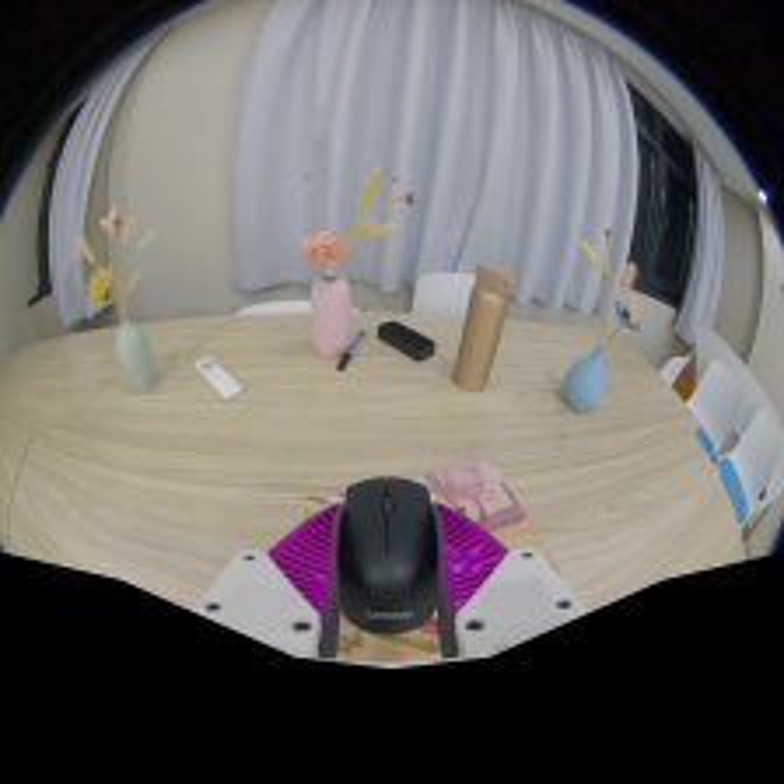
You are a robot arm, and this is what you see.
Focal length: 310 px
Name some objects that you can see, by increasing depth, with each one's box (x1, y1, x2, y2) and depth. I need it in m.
pink booklet: [424, 462, 525, 532], 0.354 m
pink flower: [301, 231, 343, 262], 0.406 m
brown bottle: [452, 266, 514, 392], 0.425 m
blue vase: [564, 350, 606, 413], 0.459 m
white remote control: [196, 357, 242, 399], 0.486 m
pink vase: [312, 276, 350, 360], 0.487 m
black case: [378, 322, 434, 360], 0.599 m
white chair: [413, 273, 476, 315], 1.060 m

